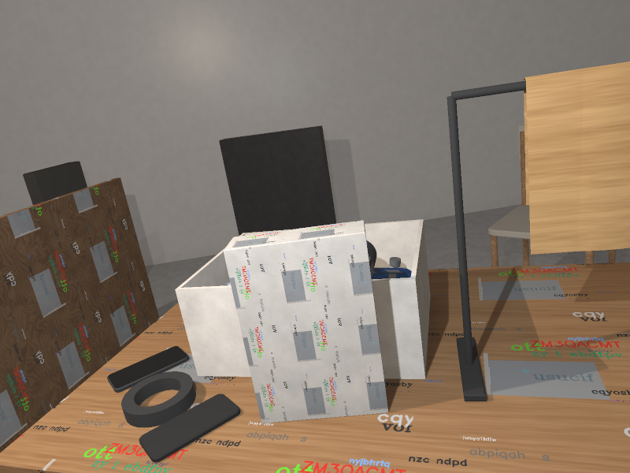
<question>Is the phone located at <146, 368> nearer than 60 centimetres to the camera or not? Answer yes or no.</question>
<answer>No.</answer>
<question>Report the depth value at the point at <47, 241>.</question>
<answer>109.5 centimetres.</answer>
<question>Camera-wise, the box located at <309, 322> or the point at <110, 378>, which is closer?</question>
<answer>The box located at <309, 322>.</answer>
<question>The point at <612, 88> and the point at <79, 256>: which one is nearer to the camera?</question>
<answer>The point at <612, 88>.</answer>
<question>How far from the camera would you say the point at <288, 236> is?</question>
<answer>64.7 centimetres.</answer>
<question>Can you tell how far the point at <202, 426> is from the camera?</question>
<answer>71.6 centimetres.</answer>
